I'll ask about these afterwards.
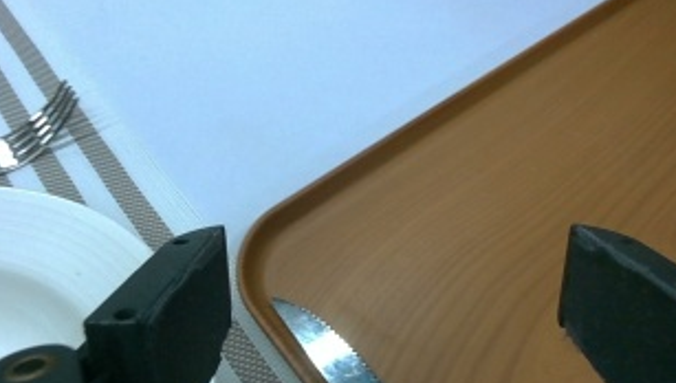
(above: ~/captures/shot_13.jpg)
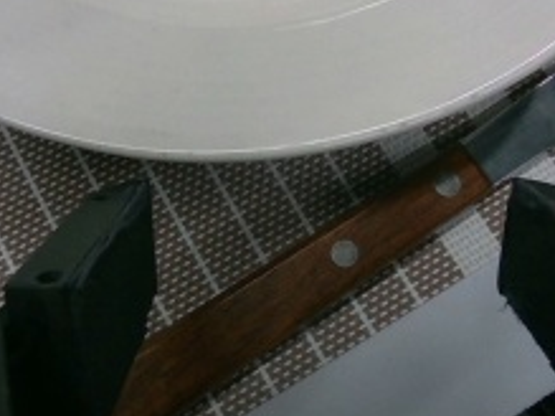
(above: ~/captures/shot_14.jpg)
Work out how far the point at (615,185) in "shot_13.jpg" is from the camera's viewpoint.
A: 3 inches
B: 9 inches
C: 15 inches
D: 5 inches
B
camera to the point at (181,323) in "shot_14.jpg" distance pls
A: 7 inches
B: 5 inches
B
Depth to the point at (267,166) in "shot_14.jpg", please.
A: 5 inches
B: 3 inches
A
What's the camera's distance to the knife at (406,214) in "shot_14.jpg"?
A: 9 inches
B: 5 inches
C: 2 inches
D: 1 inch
B
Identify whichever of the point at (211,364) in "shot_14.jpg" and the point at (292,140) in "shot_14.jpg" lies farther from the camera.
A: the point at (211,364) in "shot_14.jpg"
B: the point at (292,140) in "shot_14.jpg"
A
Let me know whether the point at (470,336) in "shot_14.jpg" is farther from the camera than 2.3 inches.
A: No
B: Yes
B
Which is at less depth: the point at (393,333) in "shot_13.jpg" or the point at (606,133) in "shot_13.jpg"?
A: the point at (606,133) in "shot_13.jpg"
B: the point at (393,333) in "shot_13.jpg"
B
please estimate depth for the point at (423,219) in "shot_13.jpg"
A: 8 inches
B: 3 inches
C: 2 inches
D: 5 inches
A
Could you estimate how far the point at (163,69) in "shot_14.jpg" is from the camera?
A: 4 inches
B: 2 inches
A
